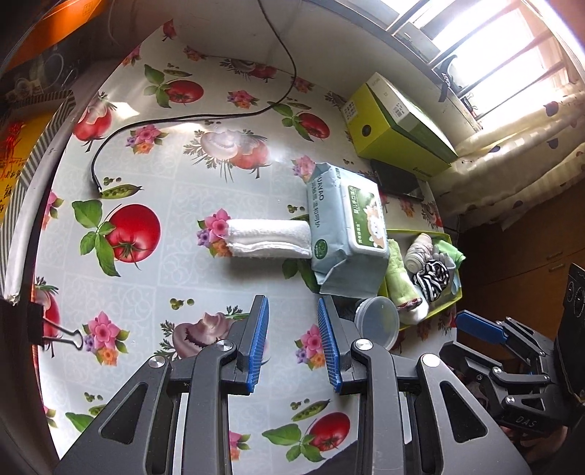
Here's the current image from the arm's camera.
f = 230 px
**Question:** Find out if the spot at (x=108, y=311) is farther than 400 millimeters from the camera
**Answer:** no

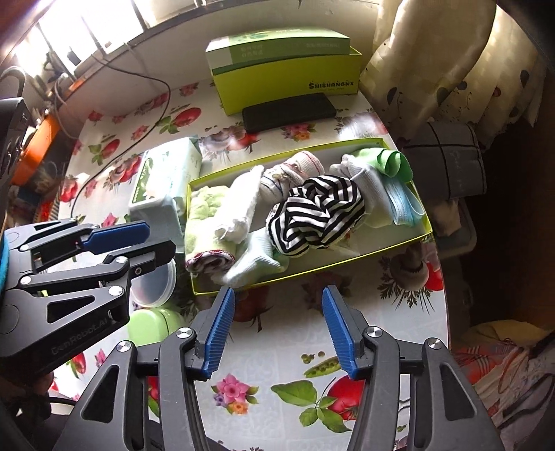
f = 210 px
**Question:** Find out if the spot at (x=448, y=174) is farther than 900 millimeters from the camera
**Answer:** no

